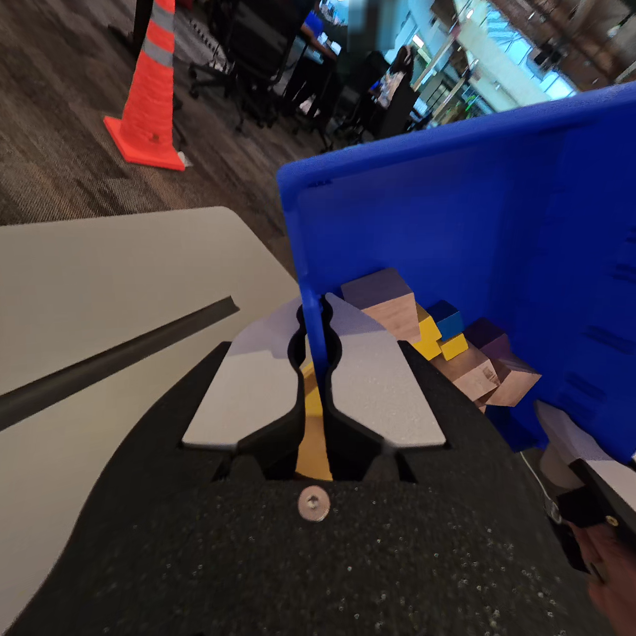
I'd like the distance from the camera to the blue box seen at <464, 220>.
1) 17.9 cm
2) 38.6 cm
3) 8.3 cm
1
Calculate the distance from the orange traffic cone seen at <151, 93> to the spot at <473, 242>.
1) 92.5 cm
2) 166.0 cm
2
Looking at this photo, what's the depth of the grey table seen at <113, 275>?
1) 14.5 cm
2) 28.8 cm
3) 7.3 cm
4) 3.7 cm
2
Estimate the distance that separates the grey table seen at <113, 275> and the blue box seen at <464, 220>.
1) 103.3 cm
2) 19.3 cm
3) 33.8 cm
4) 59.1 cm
3
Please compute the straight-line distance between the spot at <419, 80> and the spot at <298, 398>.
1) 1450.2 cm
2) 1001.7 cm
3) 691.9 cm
3
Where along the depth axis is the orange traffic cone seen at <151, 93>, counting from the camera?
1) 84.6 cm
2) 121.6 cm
2
